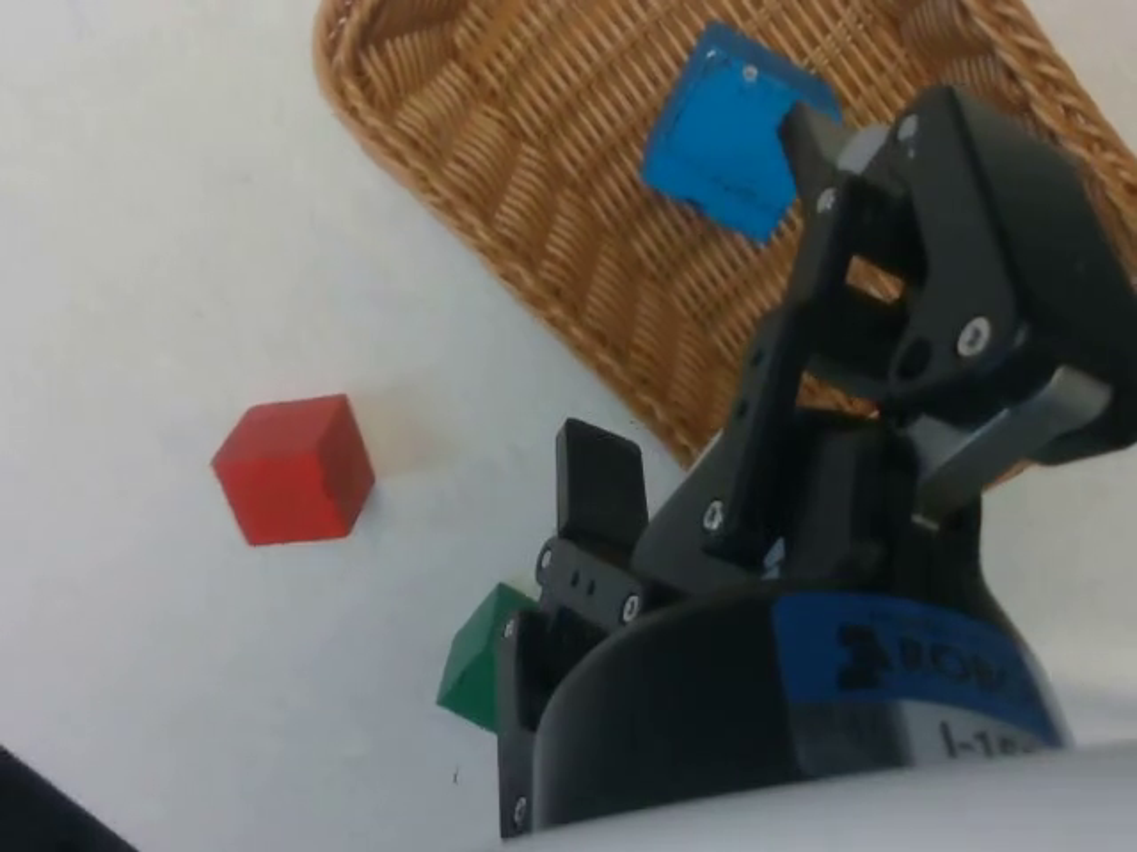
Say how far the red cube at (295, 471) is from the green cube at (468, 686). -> 0.141 m
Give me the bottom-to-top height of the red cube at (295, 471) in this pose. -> 0.050 m
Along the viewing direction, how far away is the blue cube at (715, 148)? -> 0.358 m
